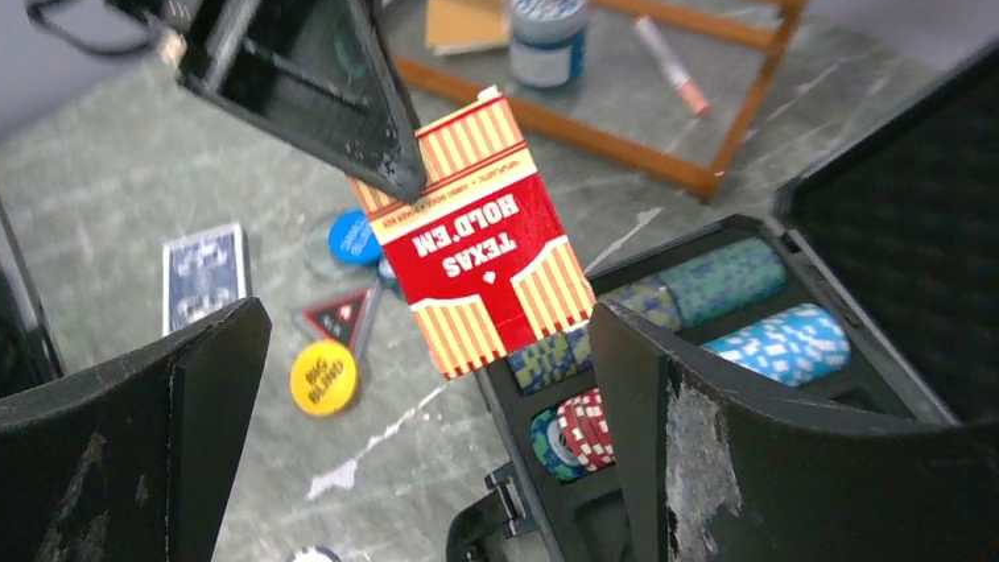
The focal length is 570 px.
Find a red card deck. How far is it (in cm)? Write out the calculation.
Location: (475, 246)
Edge pixels: (422, 129), (523, 345)
Apparent span = √((523 − 422)² + (345 − 129)²) = 238 px
Actual span ≈ 8.9 cm
Depth = focal length × actual span / apparent span = 570 × 8.9 / 238 = 21.3 cm
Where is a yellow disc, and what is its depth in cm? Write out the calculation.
Location: (325, 370)
Edge pixels: (324, 341), (324, 416)
Apparent span = 416 − 341 = 75 px
Actual span ≈ 5.1 cm
Depth = focal length × actual span / apparent span = 570 × 5.1 / 75 = 38.8 cm
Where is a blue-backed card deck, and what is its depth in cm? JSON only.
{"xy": [203, 255], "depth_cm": 46.1}
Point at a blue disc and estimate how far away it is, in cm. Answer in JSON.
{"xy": [351, 239], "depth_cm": 44.7}
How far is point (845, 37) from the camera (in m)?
0.512
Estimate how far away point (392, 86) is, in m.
0.205
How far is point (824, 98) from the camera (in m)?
0.479
